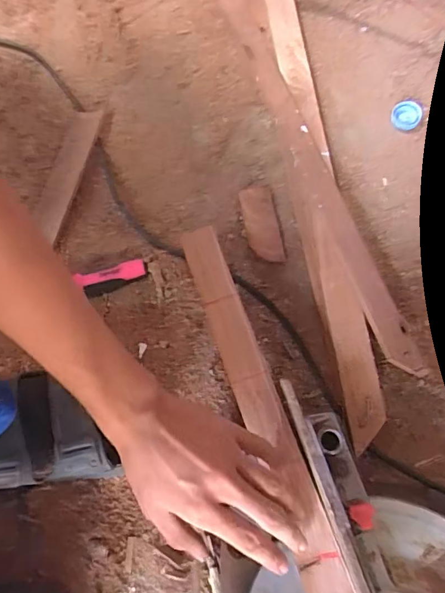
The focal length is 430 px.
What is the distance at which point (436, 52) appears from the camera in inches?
20.46

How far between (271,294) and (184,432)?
207 mm

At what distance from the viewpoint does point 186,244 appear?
1.496ft

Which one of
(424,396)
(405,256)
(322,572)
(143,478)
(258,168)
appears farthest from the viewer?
(258,168)

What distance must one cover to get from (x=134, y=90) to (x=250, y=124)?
168 mm

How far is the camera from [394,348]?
416 millimetres

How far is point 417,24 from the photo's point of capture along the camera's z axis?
1.720ft

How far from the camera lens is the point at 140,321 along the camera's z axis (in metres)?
0.475

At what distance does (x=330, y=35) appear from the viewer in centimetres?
54.8

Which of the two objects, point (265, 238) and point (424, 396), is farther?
point (265, 238)

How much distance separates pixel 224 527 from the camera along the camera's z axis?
0.965 feet

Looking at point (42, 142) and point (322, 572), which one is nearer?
point (322, 572)

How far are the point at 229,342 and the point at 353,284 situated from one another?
142 mm

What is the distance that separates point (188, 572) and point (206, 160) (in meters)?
0.442

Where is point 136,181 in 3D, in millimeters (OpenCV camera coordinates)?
(-106, -142, 535)

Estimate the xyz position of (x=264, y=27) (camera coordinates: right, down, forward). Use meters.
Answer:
(0.053, -0.338, 0.547)

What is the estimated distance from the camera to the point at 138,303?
48.4 centimetres

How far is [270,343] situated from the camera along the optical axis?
45.3cm

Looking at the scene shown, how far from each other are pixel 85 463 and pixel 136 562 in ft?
0.346

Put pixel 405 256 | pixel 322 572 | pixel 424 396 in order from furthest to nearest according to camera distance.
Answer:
1. pixel 405 256
2. pixel 424 396
3. pixel 322 572

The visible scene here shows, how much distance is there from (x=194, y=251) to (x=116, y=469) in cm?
22.6

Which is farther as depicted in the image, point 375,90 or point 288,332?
point 375,90

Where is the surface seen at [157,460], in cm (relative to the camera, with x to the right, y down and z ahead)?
(-4.6, 11.5, 30.3)
